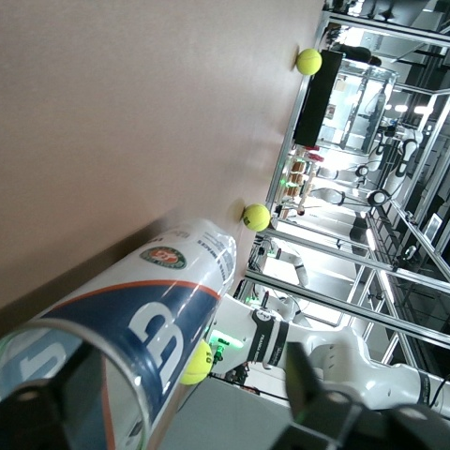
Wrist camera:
Operator: Which way should I slide the crop box to centre the can near 145,311, left or right?
Robot: Left.
Operator: Moving at the same steady speed straight from the camera, which could the gripper reach first, the can near 145,311 or the tennis ball near 200,366?
Robot: The can.
